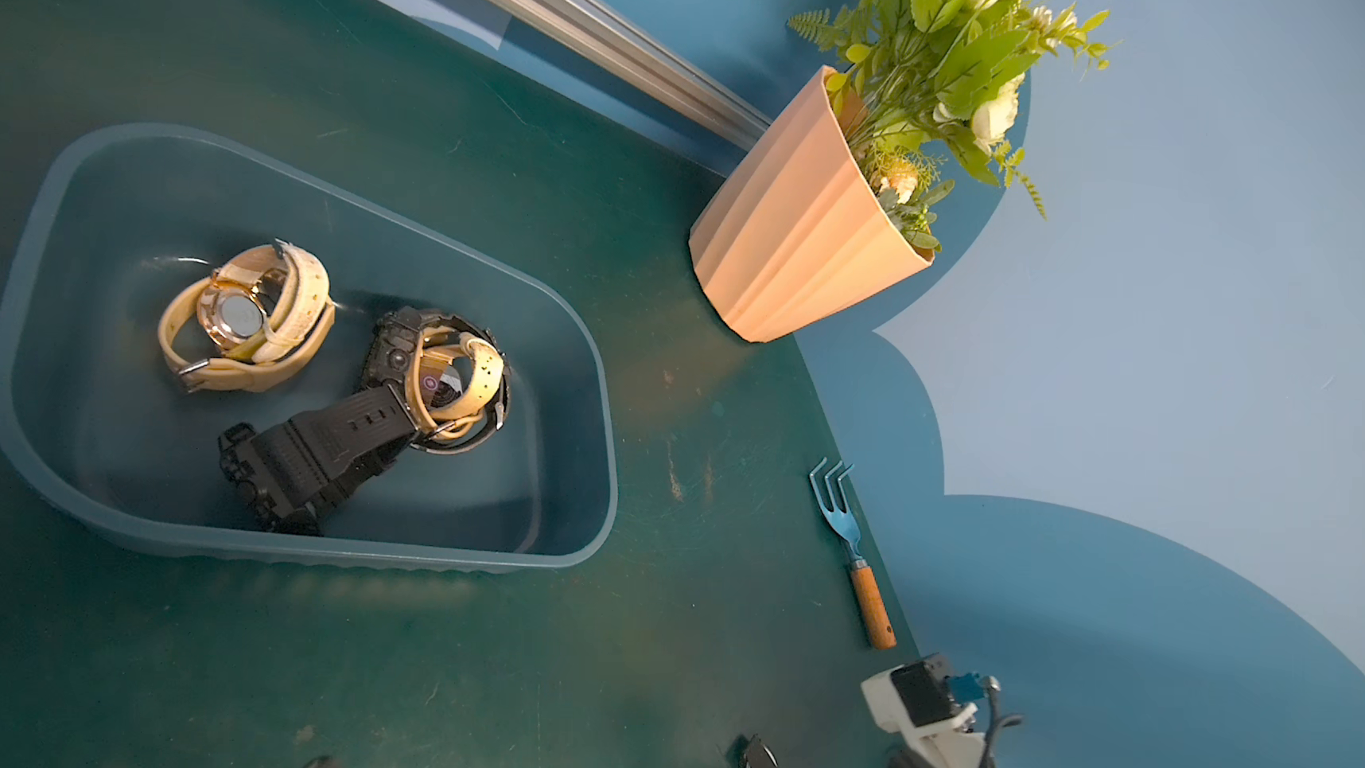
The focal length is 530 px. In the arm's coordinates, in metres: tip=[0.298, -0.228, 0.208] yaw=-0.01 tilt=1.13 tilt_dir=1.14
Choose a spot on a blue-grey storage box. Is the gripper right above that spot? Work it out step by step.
Blue-grey storage box: pixel (154, 195)
Spot straight below the gripper: (318, 758)
Gap right in the image ≈ -0.121 m
Gap up in the image ≈ 0.191 m
Image right, in the arm's axes = (cos(yaw), sin(yaw)) = (cos(-0.01), sin(-0.01)) = (1.000, -0.010)
Image up, in the arm's axes = (-sin(yaw), cos(yaw)) = (0.010, 1.000)
Move = gap right × image right + gap up × image up = -0.121 × (1.000, -0.010) + 0.191 × (0.010, 1.000) = (-0.119, 0.192) m
Target = tip + move = (0.298, -0.228) + (-0.119, 0.192) = (0.179, -0.036) m
Distance to move = √((-0.119)² + 0.192²) = 0.226 m
Lined up (within 0.02 m)? 0.226 ≥ 0.02, so no
